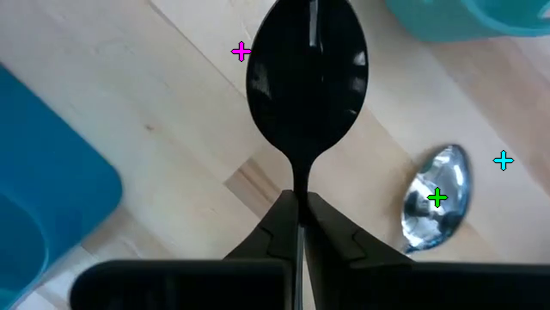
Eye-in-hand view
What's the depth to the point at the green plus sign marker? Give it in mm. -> 156 mm
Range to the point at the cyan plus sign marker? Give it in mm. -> 158 mm
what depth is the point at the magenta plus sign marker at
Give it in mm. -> 147 mm
